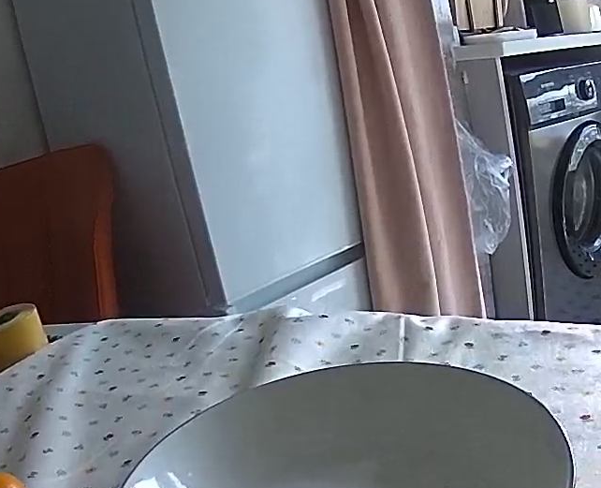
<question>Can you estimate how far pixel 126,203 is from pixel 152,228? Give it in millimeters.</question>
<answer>About 87 millimetres.</answer>
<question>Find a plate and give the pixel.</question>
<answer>506,424</answer>
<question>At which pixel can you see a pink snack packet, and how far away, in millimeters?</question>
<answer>No pink snack packet in this image.</answer>
